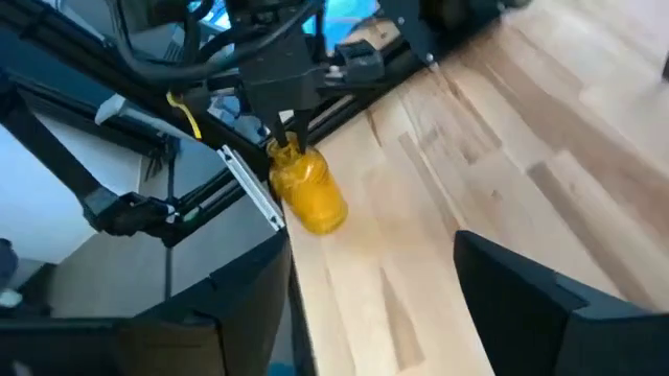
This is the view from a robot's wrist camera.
distance left right from fingers to the yellow vase? Tell me briefly.
50 mm left, more or less.
How far forward, along the gripper's axis, is the yellow vase from the tips of the jaws? Tell me briefly.
239 mm.
